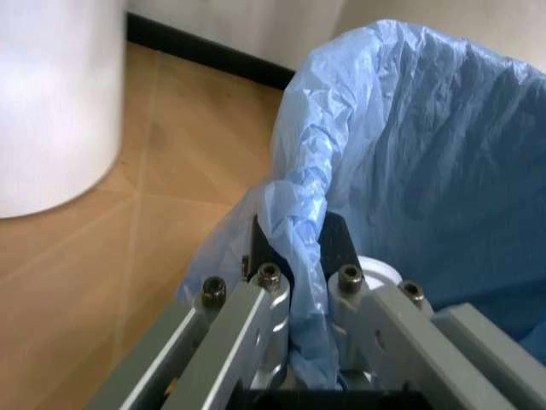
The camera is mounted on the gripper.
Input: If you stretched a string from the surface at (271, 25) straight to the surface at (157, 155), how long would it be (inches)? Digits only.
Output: 18.5
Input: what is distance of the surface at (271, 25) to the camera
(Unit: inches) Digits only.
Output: 32.5
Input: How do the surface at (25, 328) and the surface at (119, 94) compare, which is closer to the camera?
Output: surface at (25, 328)
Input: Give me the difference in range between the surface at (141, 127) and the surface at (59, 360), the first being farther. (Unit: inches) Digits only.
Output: 10.4
